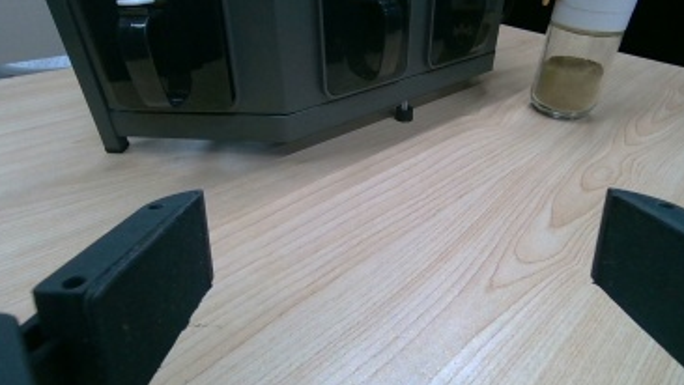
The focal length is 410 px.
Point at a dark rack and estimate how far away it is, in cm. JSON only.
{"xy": [270, 47], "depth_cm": 24.9}
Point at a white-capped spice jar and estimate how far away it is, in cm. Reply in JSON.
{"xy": [585, 34], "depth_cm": 33.3}
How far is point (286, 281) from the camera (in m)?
0.206
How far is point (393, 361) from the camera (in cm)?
17.1
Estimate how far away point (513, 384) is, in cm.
16.5
